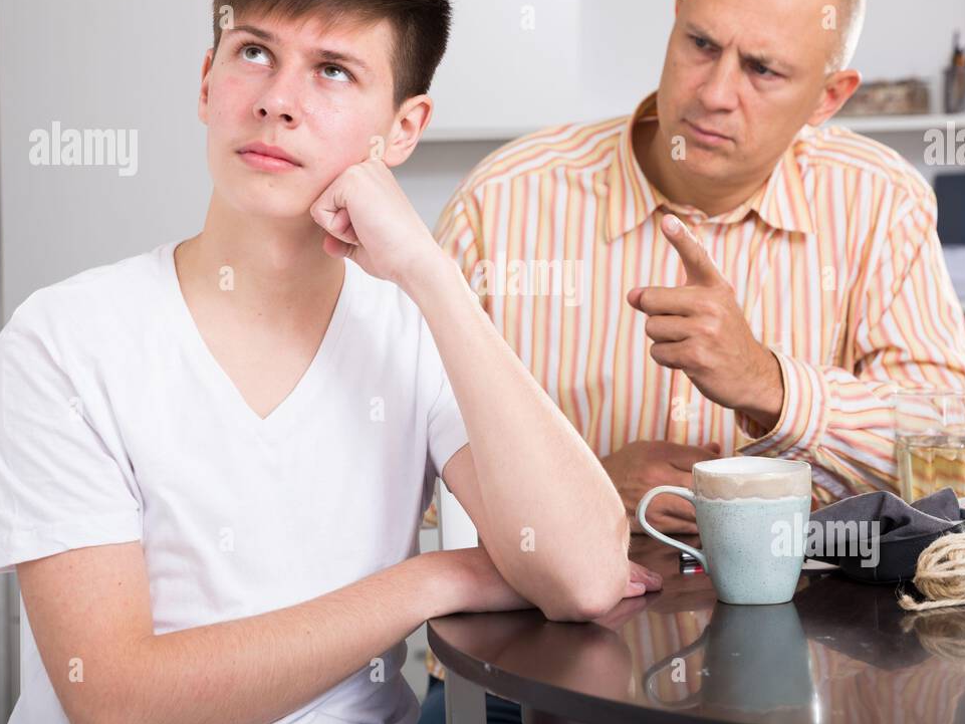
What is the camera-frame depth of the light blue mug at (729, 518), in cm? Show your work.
Edges: (636, 517), (810, 517)
Physical size across the view ~ 14.3 cm
Size in the image = 810 - 636 = 174 px
Focal length ~ 1320 px
Depth = focal length * physical size / size in the image = 1320 * 14.3 / 174 = 108.5 cm
